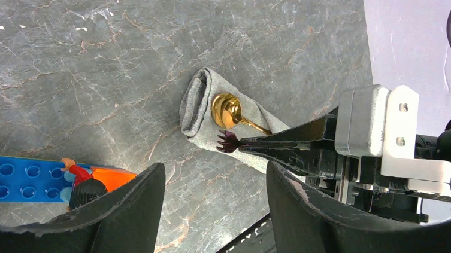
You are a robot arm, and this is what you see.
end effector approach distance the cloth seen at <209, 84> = 15 cm
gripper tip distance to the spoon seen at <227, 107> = 16 cm
